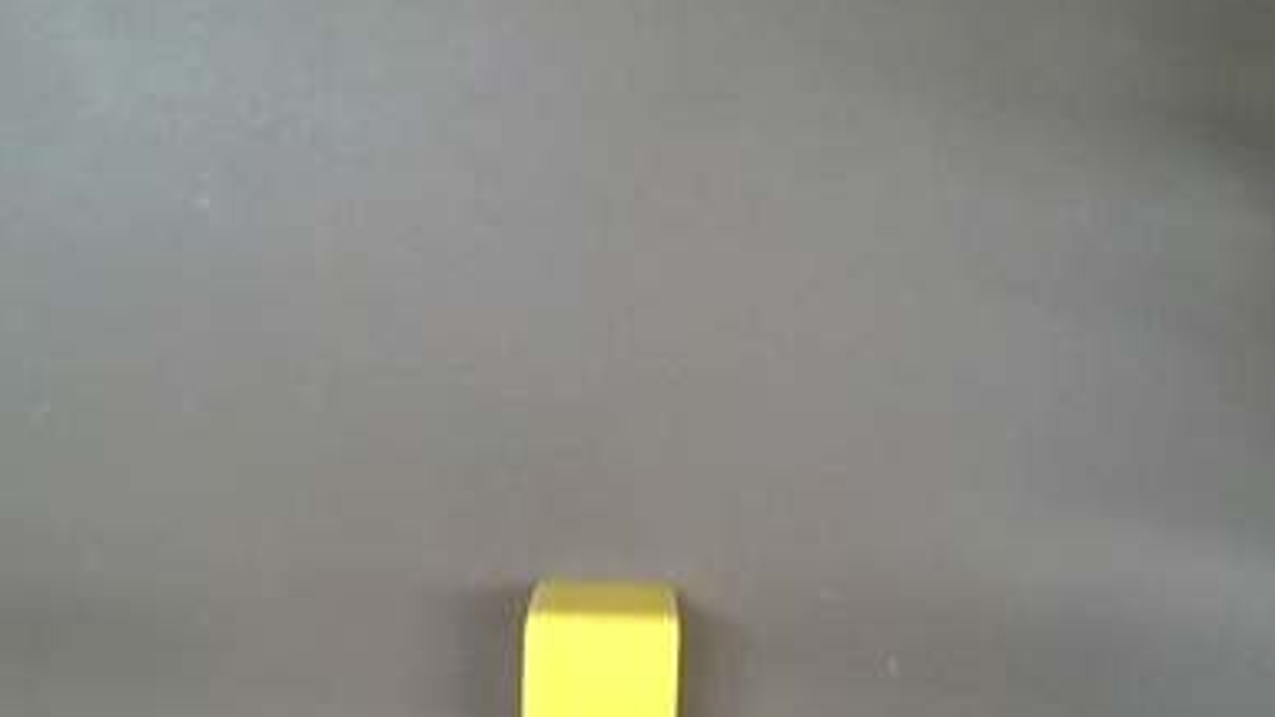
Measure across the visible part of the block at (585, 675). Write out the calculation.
Actual size ≈ 4.9 cm
Edges: (522, 675), (679, 675)
Size in pixels = 679 - 522 = 157 px
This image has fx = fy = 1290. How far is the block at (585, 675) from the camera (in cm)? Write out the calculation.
Depth = focal length × actual size / size in pixels = 1290 × 4.9 / 157 = 40.3 cm
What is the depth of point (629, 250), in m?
0.437
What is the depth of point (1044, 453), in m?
0.439
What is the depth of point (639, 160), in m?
0.433
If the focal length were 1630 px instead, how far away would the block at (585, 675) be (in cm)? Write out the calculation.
Depth = focal length × actual size / size in pixels = 1630 × 4.9 / 157 = 50.9 cm
